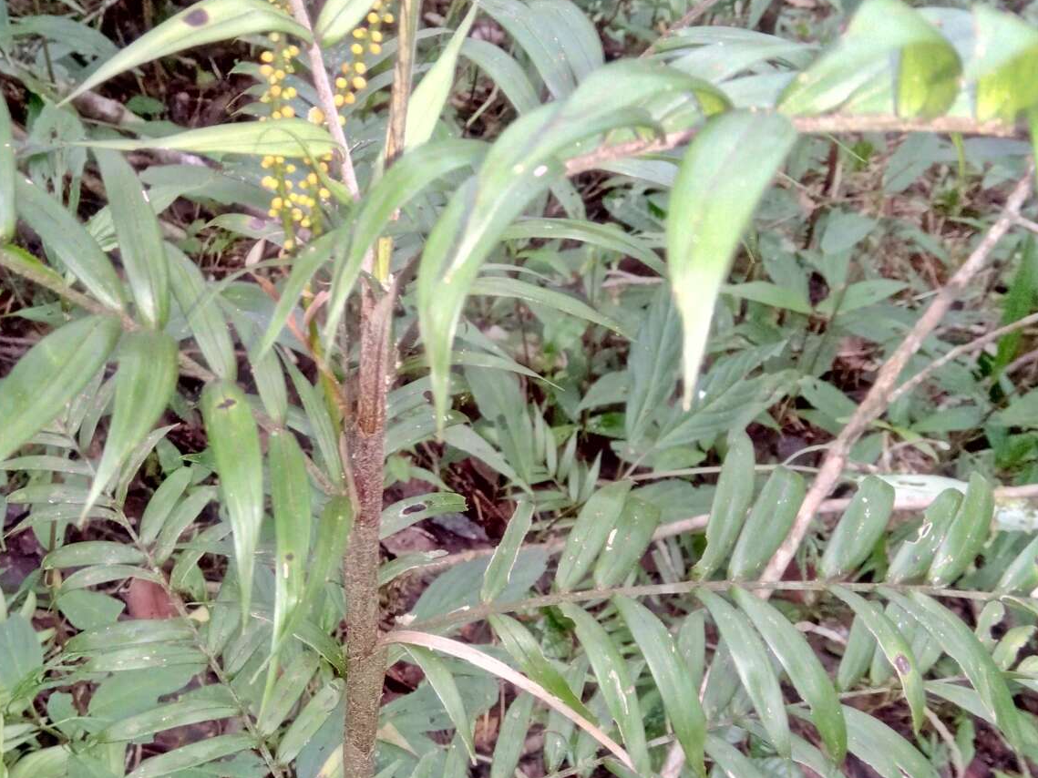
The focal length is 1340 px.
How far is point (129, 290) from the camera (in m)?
0.692
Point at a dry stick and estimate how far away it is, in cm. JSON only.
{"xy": [889, 382], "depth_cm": 106.7}
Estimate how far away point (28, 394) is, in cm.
58.9
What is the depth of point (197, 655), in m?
0.947
